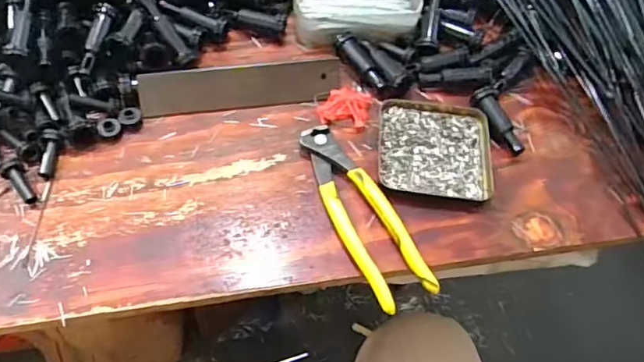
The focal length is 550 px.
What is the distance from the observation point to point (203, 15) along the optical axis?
50.5 cm

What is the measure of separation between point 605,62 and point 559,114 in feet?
0.188

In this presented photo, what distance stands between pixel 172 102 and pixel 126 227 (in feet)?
0.396

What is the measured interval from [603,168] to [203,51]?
14.83 inches

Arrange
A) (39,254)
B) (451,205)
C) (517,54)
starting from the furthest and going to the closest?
(517,54)
(451,205)
(39,254)

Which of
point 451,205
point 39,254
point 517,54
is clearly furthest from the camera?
point 517,54

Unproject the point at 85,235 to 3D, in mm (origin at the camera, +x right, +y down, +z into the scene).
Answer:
(-178, 41, 406)

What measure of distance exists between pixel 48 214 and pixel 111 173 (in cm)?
5.6

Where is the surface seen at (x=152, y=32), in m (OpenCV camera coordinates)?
(-0.152, -0.132, 0.493)

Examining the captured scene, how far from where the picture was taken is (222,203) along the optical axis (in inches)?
17.11

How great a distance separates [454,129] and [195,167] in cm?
22.8

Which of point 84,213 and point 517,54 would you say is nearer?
point 84,213

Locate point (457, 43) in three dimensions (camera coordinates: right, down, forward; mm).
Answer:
(127, -129, 524)

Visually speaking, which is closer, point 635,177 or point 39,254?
point 39,254

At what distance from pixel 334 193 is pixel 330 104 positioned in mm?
93

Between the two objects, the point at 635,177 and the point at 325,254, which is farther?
the point at 635,177

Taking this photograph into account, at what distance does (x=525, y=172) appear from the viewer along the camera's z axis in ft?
1.556

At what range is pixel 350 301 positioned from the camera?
1133mm

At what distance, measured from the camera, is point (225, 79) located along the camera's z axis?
1.576 feet

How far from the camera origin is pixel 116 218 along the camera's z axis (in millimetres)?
417

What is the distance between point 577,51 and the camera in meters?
0.513

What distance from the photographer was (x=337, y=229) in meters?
0.425

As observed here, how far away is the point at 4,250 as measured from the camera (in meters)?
0.393
